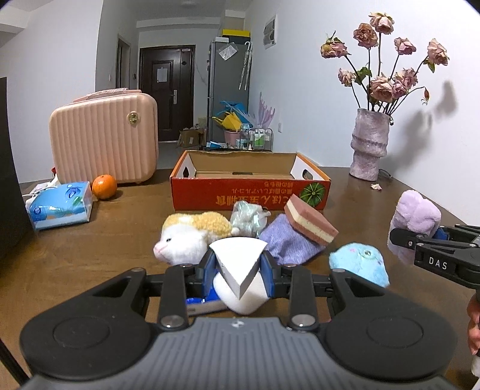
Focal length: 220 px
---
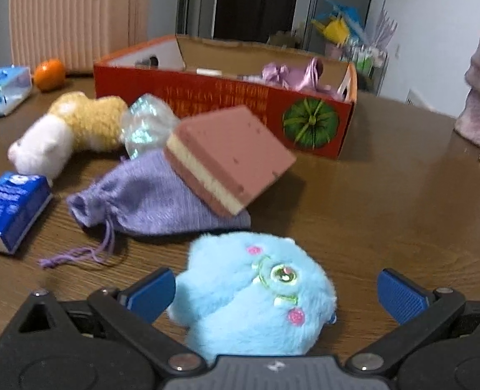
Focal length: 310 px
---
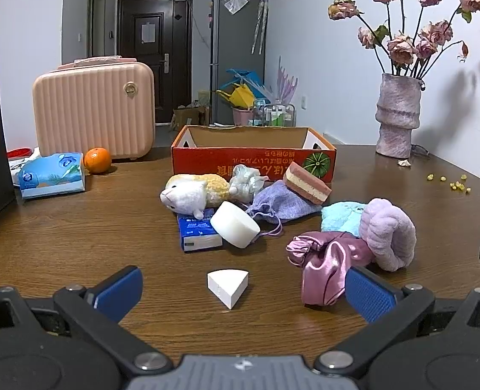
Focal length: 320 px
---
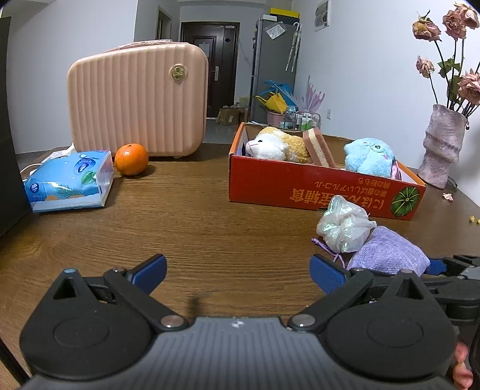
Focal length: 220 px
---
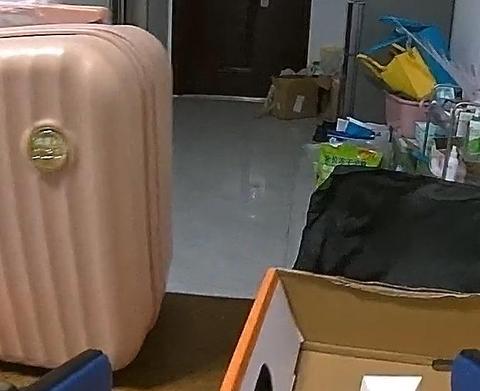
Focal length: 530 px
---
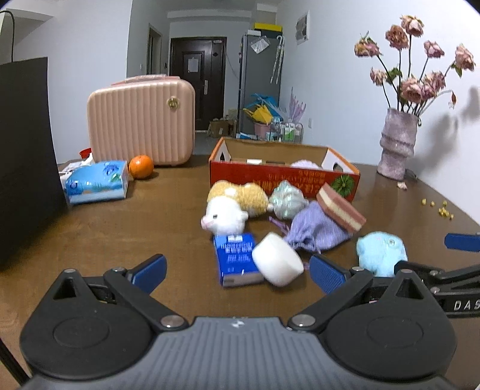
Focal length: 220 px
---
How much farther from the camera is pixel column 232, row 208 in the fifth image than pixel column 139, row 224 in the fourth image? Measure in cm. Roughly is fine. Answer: 236 cm
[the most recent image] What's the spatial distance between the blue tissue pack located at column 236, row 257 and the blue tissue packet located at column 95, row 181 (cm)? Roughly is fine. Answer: 33 cm
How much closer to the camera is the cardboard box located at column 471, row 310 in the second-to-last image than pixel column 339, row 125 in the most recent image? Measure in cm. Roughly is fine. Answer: 105 cm
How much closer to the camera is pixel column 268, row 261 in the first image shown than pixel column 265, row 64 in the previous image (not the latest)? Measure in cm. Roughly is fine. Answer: 447 cm
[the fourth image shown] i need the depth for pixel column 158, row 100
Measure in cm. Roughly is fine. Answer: 37 cm
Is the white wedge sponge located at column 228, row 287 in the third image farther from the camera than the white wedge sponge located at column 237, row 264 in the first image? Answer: yes
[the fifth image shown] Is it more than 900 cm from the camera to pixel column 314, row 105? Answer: no
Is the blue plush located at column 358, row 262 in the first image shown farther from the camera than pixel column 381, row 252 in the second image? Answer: yes
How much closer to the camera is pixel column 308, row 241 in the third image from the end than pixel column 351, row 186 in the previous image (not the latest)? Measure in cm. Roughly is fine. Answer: 86 cm
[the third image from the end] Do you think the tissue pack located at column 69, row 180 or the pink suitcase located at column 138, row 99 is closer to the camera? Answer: the tissue pack
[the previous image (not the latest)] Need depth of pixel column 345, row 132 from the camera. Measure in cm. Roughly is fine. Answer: 273 cm
